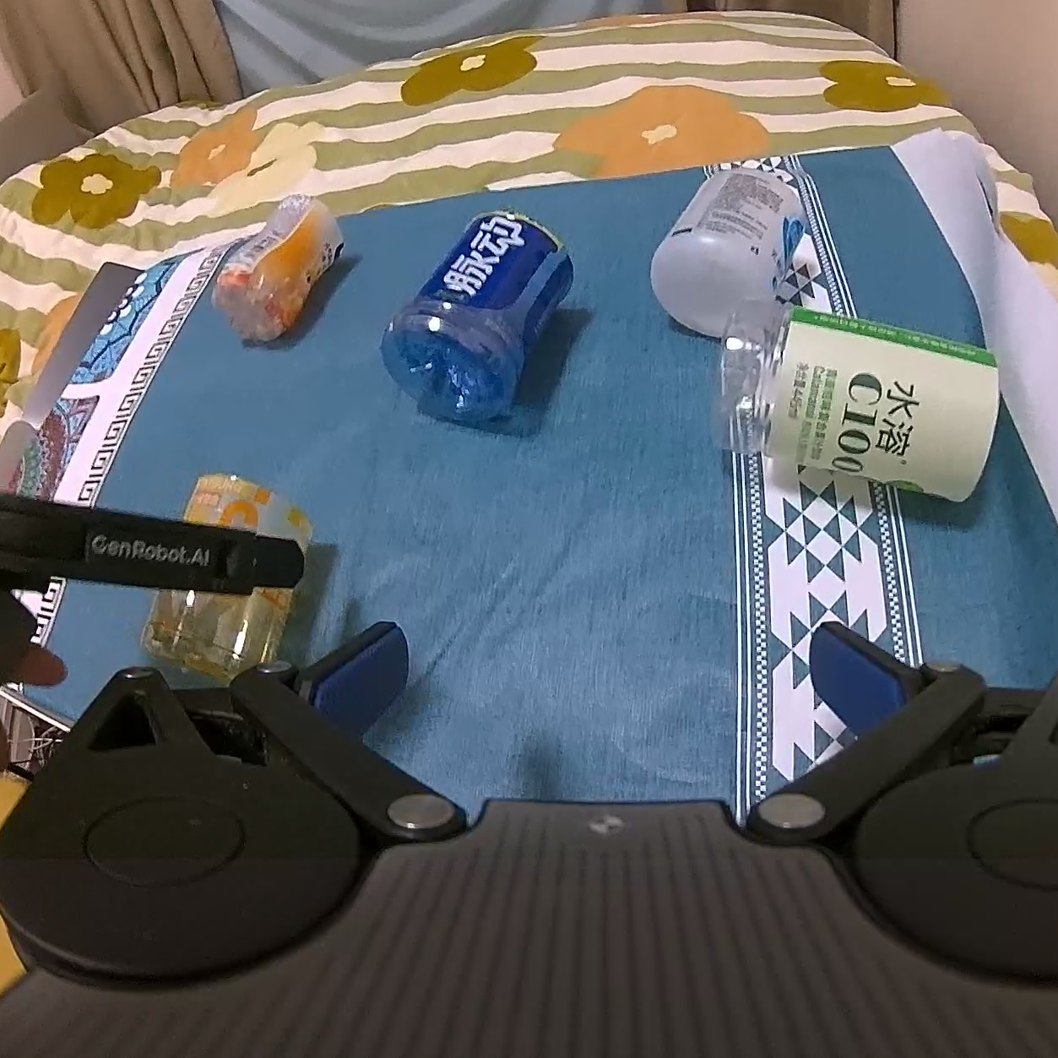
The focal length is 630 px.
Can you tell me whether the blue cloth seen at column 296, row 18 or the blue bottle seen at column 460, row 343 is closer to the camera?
the blue bottle
